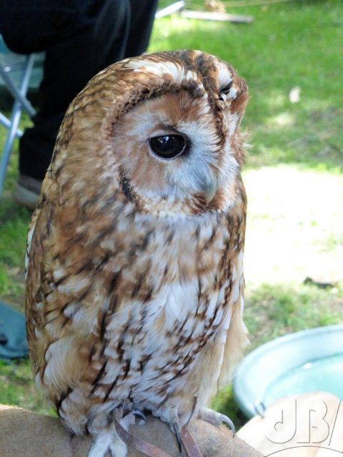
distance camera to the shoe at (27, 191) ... 235.6 cm.
